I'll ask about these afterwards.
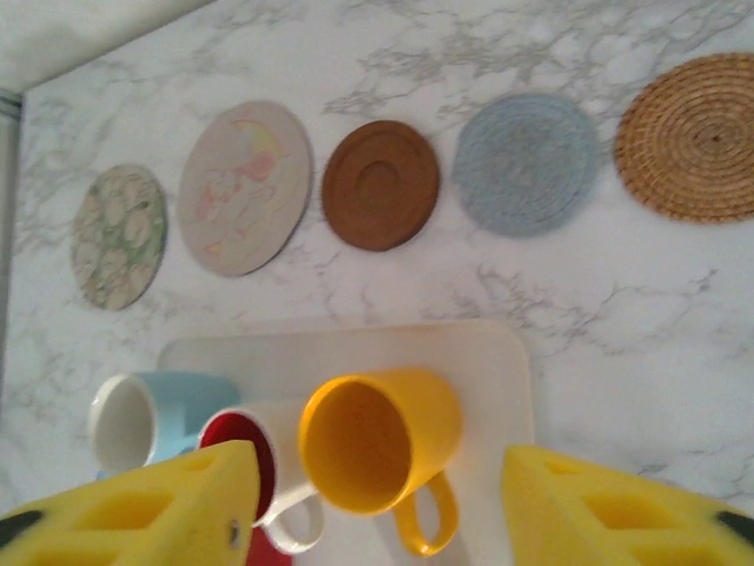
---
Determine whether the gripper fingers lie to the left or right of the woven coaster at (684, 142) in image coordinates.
left

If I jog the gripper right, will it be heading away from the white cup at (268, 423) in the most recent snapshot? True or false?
true

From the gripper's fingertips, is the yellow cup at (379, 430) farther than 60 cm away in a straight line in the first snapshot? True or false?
false

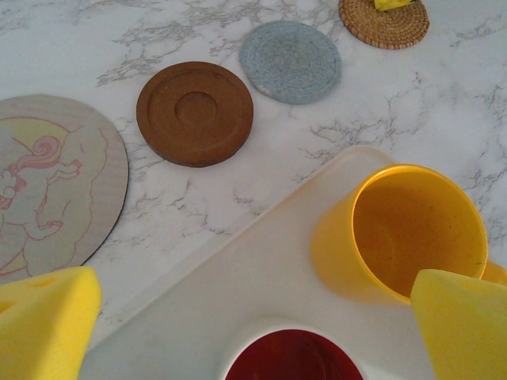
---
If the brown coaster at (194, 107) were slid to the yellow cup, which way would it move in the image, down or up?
down

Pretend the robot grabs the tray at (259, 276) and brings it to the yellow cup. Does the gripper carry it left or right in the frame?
right

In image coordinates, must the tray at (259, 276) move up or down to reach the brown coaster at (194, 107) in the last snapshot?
up

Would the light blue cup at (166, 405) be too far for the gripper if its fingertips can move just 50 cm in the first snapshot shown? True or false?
false

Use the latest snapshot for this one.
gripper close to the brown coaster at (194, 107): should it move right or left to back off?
right

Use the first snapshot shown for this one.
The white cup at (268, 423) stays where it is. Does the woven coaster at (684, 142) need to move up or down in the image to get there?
down

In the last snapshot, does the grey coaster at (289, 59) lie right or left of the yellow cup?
left

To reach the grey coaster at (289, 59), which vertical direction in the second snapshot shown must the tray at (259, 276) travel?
up

